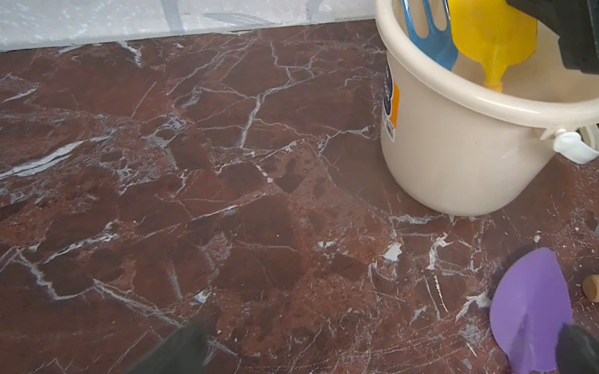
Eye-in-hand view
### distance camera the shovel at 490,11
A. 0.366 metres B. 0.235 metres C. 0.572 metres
B.

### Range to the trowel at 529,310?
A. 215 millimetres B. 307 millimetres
B.

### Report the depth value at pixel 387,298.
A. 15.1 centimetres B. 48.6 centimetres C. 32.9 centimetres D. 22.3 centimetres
C.

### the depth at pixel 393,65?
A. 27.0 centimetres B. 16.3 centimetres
A.

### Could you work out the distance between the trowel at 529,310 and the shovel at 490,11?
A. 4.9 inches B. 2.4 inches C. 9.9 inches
C.

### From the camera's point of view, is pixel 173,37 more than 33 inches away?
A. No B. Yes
A.

